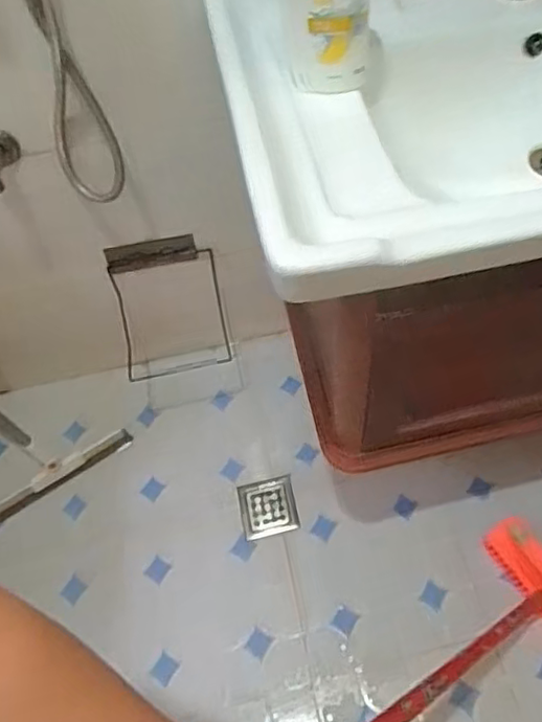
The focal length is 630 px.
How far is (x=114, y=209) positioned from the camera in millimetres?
1024

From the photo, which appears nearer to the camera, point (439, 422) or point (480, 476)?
point (439, 422)

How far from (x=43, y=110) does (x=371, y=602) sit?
928 millimetres

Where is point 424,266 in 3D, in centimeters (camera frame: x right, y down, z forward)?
(12.6, -7.8, 50.4)

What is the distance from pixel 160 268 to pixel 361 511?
575mm

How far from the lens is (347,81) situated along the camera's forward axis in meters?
0.64

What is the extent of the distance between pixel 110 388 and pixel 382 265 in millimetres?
973

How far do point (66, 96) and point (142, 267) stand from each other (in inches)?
14.95

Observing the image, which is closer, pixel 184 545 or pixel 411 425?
pixel 411 425

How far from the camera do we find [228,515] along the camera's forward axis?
1.22 metres

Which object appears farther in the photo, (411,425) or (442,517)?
(442,517)

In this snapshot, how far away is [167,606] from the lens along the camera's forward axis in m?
1.15

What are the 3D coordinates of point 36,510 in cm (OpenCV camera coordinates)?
(-42.7, 26.5, 124.4)

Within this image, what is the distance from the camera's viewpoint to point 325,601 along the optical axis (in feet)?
3.73

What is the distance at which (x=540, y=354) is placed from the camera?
0.77 metres

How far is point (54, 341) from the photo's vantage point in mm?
1254

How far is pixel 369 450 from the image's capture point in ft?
2.87

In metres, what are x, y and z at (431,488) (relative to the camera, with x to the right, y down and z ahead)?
(0.299, 0.229, 1.191)

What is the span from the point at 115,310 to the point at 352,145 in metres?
0.66

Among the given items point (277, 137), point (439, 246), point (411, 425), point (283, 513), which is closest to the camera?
point (439, 246)

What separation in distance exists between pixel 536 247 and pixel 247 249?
0.69 meters

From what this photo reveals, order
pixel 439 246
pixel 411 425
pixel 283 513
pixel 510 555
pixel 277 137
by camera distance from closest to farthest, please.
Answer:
pixel 439 246 < pixel 277 137 < pixel 411 425 < pixel 510 555 < pixel 283 513

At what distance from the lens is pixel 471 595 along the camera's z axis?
109.0 cm
